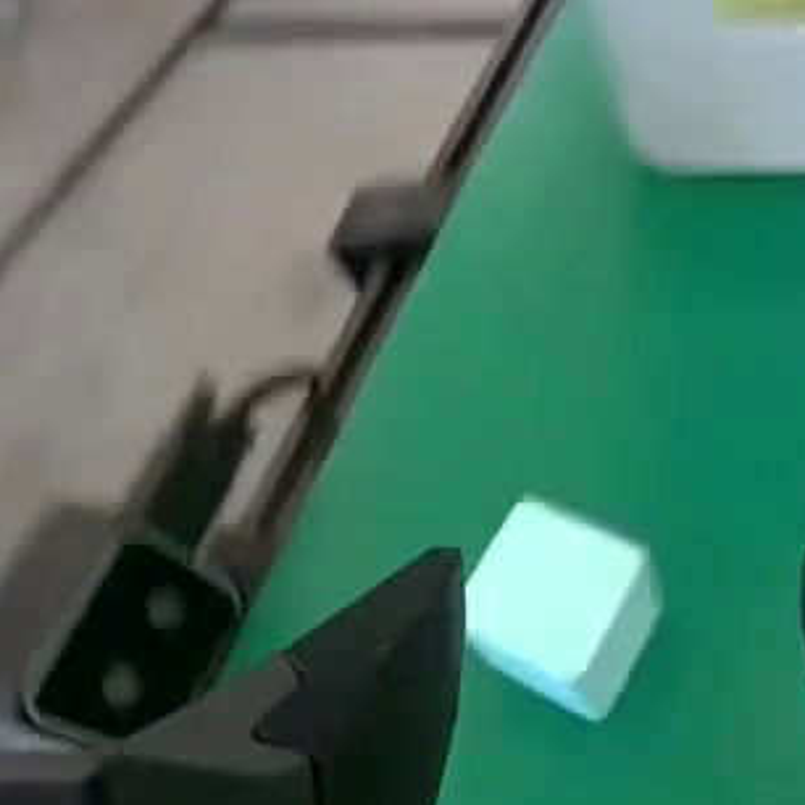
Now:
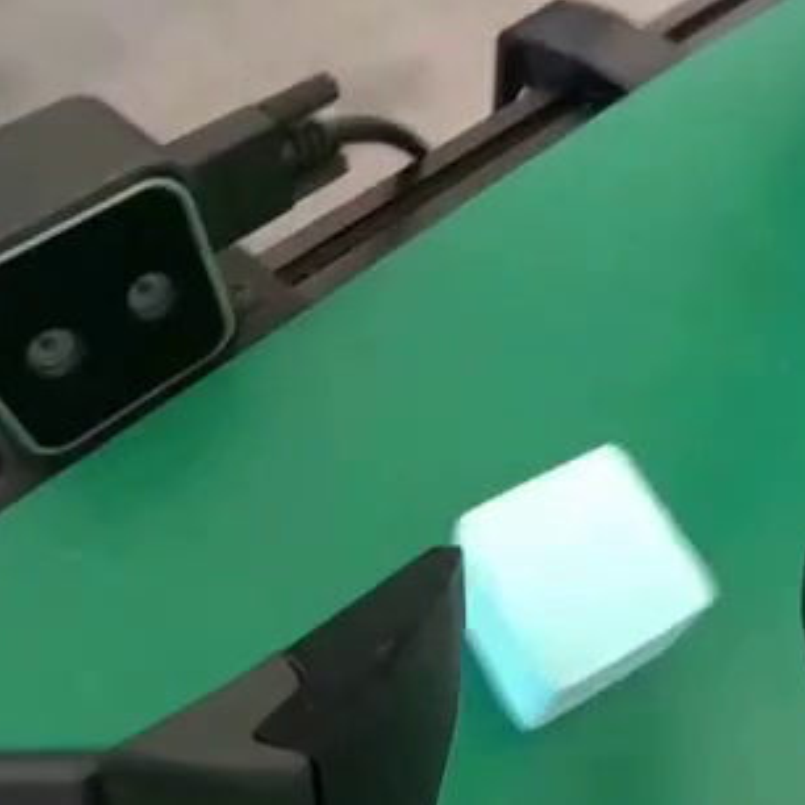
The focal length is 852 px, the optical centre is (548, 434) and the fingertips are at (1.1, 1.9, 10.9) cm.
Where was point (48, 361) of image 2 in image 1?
[122, 696]
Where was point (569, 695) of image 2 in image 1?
[590, 683]
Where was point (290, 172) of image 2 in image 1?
[220, 460]
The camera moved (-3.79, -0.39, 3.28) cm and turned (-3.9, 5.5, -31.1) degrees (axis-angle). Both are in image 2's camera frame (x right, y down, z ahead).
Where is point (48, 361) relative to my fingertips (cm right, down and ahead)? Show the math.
Match in image 1: (122, 696)
Lens distortion: small
Corrected for the turn = (122, 696) rotated by (3.9, -5.5, 31.1) degrees = (-42, 359)
Parallax in x = -42 - 48 = -90 px
Pixels from centre = -42 - 548 = -590 px
Depth = (focal length * move right - pixels from centre * move ahead) / parallax = (852 * (-3.79) - (-590) * 3.28) / (-90) = (-3229.08 - (-1935.2)) / (-90) = -1293.88 / (-90) = 14.4 cm
Right of the camera = (x - centre x) * depth / focal length = (48 - 548) * 14.4 / 852 = -8.5 cm
Down from the camera = (y - centre y) * depth / focal length = (361 - 434) * 14.4 / 852 = -1.2 cm
From the fingertips = (right, down, depth) - fingertips = (-8.5, -1.2, 14.4) - (1.1, 1.9, 10.9) = (-9.6, -3.1, 3.5) cm
Between the fingers? no
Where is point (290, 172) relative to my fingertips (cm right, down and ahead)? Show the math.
Match in image 1: (220, 460)
Lens distortion: small
Corrected for the turn = (220, 460) rotated by (3.9, -5.5, 31.1) degrees = (175, 200)
Parallax in x = 175 - 290 = -115 px
Pixels from centre = 175 - 548 = -373 px
Depth = (focal length * move right - pixels from centre * move ahead) / parallax = (852 * (-3.79) - (-373) * 3.28) / (-115) = (-3229.08 - (-1223.44)) / (-115) = -2005.64 / (-115) = 17.4 cm
Right of the camera = (x - centre x) * depth / focal length = (290 - 548) * 17.4 / 852 = -5.3 cm
Down from the camera = (y - centre y) * depth / focal length = (172 - 434) * 17.4 / 852 = -5.4 cm
From the fingertips = (right, down, depth) - fingertips = (-5.3, -5.4, 17.4) - (1.1, 1.9, 10.9) = (-6.4, -7.3, 6.5) cm
Between the fingers? no
